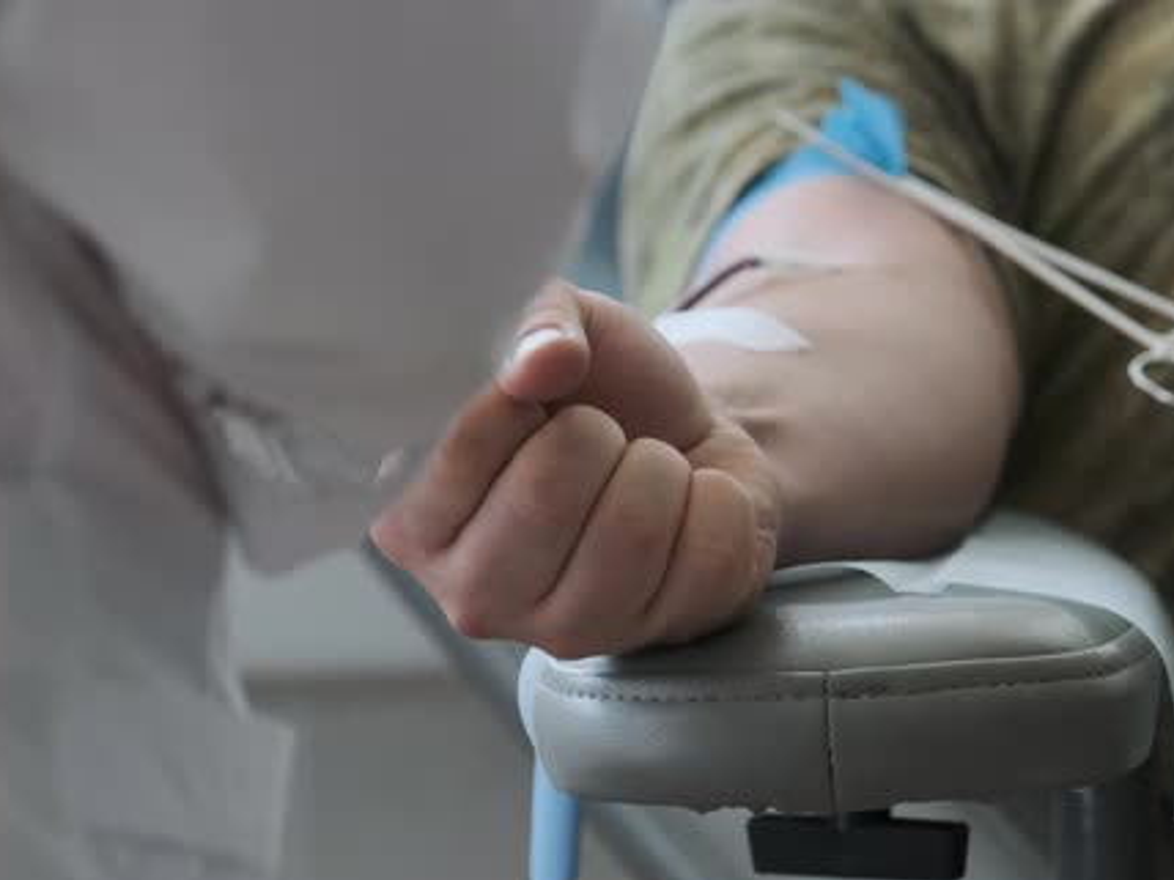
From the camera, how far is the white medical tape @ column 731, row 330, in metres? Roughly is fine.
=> The white medical tape @ column 731, row 330 lies at roughly 0.89 metres from the camera.
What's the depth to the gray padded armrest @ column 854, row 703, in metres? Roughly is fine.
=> The gray padded armrest @ column 854, row 703 appears at a camera distance of 0.74 metres.
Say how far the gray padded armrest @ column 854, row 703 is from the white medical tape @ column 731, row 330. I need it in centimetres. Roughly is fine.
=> distance from the gray padded armrest @ column 854, row 703 to the white medical tape @ column 731, row 330 is roughly 18 centimetres
